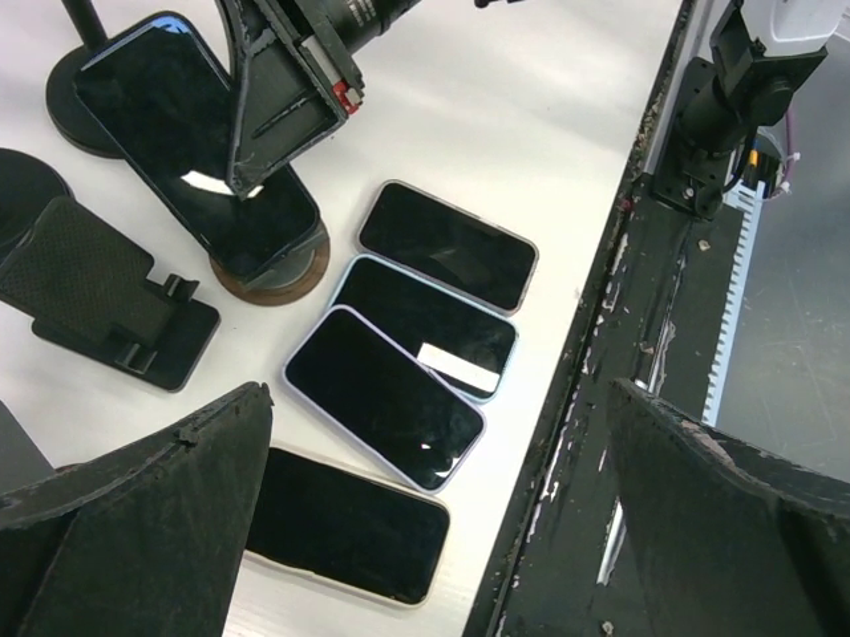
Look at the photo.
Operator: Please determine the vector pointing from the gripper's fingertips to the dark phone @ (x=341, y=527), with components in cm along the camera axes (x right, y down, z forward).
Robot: -6.8, 12.6, 24.9
